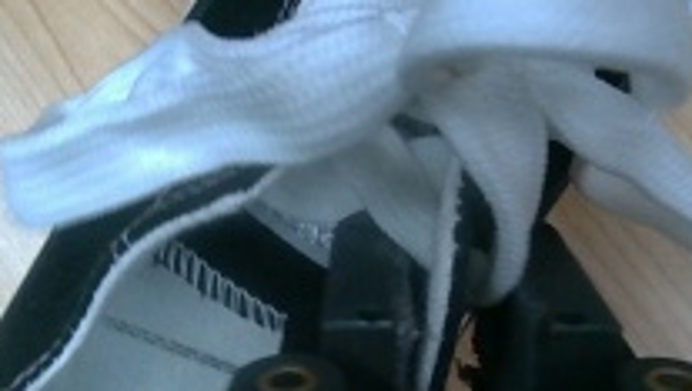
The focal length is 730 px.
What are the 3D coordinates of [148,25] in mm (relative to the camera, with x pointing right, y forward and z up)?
(-46, 173, 40)

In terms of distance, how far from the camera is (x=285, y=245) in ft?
0.360

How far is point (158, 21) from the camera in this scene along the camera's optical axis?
0.173 meters

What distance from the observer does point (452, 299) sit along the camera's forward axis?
0.085 m

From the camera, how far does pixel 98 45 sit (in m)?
0.172

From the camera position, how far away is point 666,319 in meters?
0.154

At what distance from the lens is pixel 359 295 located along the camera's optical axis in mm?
83

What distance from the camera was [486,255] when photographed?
8.9 cm

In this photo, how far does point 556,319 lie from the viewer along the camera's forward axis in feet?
0.257

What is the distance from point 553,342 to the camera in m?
0.076
